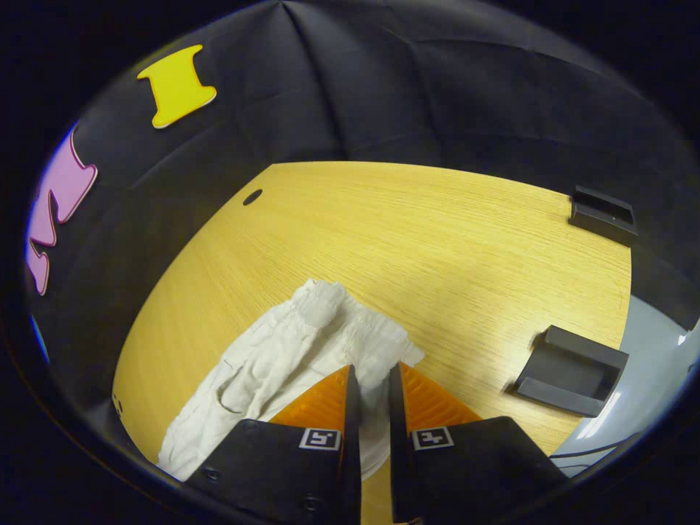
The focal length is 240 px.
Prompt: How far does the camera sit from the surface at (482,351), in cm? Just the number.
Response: 12.2

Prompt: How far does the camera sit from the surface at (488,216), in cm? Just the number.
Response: 18.8

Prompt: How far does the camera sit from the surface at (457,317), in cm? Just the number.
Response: 14.5

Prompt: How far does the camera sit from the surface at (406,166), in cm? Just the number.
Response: 30.4

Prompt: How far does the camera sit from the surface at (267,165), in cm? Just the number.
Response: 60.2

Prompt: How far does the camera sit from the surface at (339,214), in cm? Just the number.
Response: 28.7

